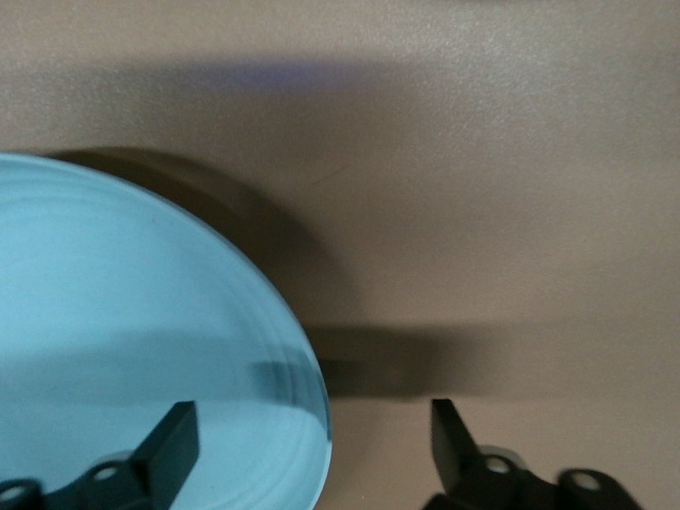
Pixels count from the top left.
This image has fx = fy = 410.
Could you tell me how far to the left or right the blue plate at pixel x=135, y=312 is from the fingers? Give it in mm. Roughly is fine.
left by 69
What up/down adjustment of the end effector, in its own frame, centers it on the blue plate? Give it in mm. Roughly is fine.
up by 39
